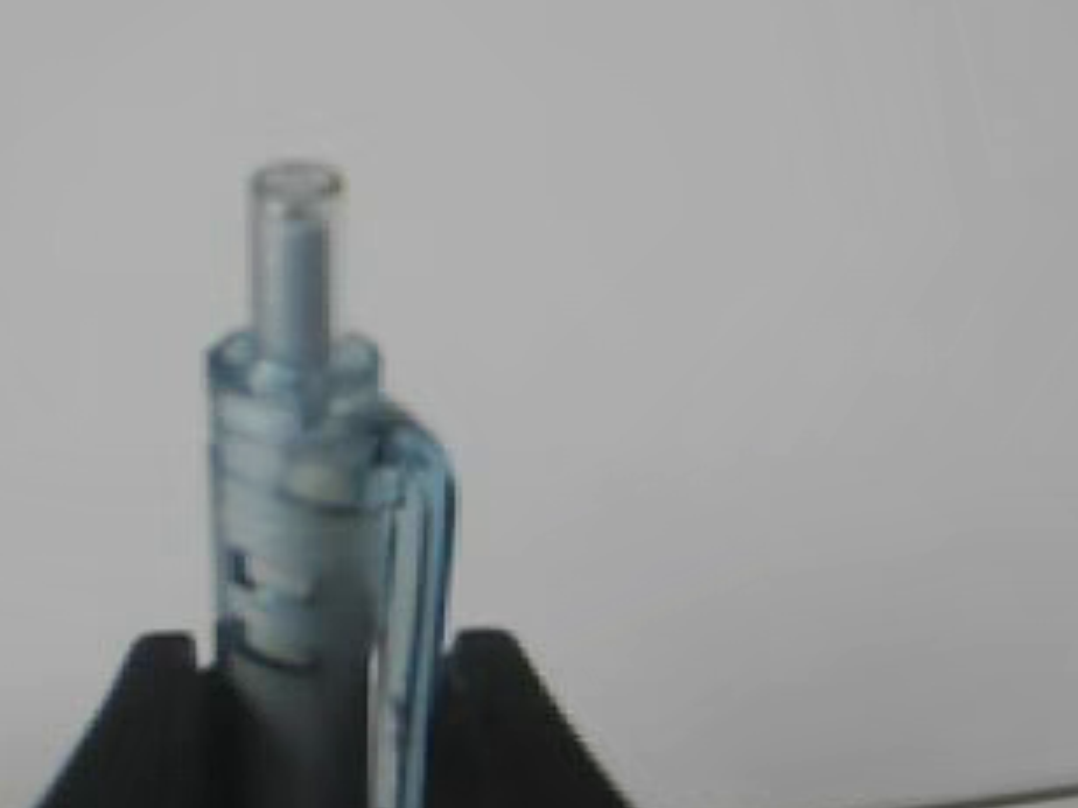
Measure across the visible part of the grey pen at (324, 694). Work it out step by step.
Real span: about 1.2 cm
Endpoints: (232, 695), (428, 693)
Span in the image = sqrt((428 - 232)^2 + (695 - 693)^2) = 196 px
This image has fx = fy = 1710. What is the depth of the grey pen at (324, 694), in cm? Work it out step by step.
Distance = focal length * real span / span in the image = 1710 * 1.2 / 196 = 10.5 cm
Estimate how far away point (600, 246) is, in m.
0.43
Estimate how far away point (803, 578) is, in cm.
34.4
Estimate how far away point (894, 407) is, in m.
0.35
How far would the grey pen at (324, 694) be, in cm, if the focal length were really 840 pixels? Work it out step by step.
Distance = focal length * real span / span in the image = 840 * 1.2 / 196 = 5.1 cm
